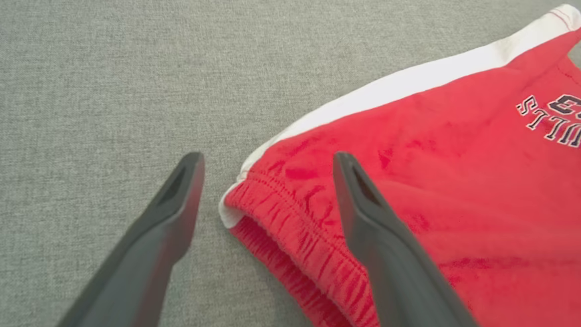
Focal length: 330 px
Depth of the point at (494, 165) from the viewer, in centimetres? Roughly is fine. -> 20 cm
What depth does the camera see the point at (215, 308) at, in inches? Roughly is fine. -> 6 in
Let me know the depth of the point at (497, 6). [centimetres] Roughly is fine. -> 30 cm
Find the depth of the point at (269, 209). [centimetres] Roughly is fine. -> 12 cm
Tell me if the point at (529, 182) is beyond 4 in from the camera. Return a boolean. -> true
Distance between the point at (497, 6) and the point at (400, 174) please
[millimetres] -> 230 mm
